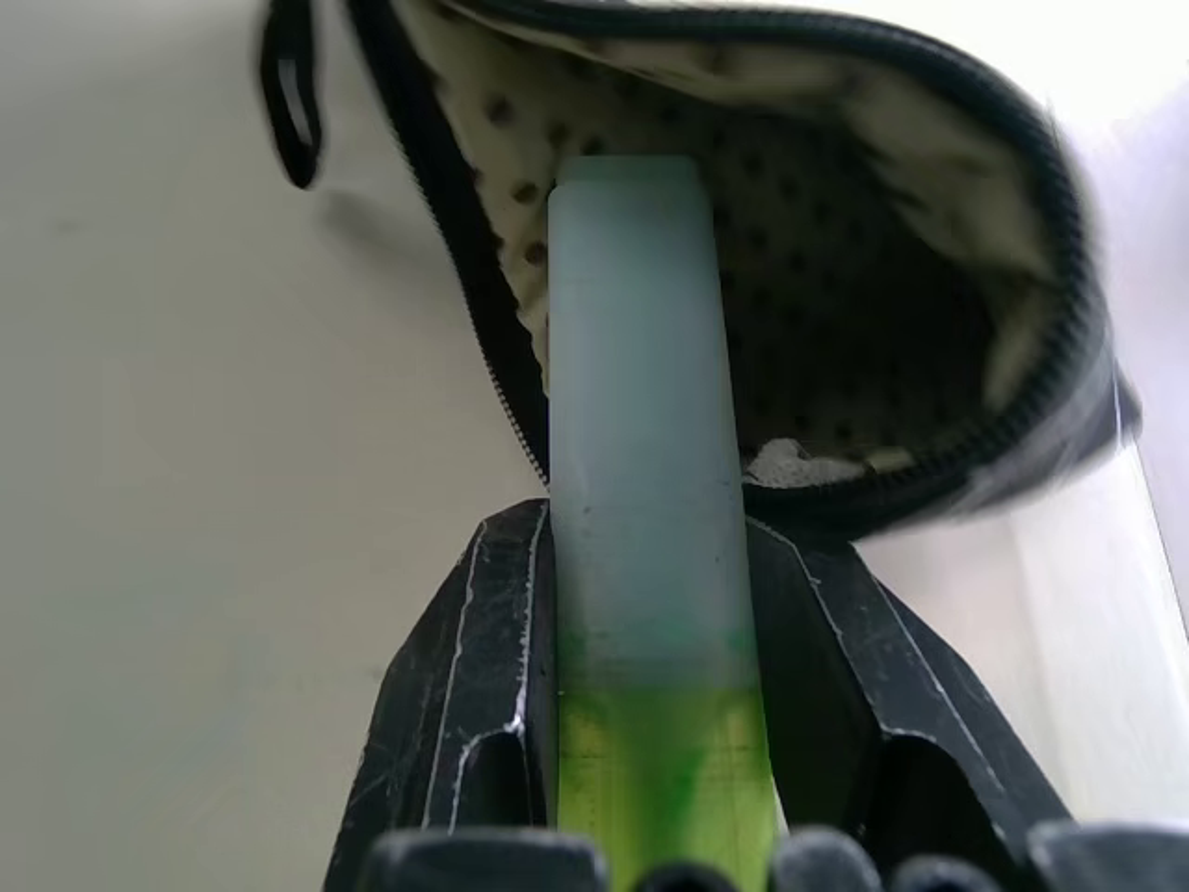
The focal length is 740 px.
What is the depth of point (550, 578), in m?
0.081
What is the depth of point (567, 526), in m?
0.086
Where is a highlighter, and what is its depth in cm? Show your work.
Location: (641, 465)
Edges: (553, 527), (744, 522)
Apparent size = √((744 - 553)² + (527 - 522)²) = 191 px
Physical size ≈ 2.2 cm
Depth = focal length · physical size / apparent size = 740 · 2.2 / 191 = 8.5 cm
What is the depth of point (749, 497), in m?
0.090
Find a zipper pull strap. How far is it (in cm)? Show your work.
Location: (283, 91)
Edges: (264, 96), (316, 92)
Apparent size = √((316 - 264)² + (96 - 92)²) = 52 px
Physical size ≈ 1.1 cm
Depth = focal length · physical size / apparent size = 740 · 1.1 / 52 = 15.7 cm
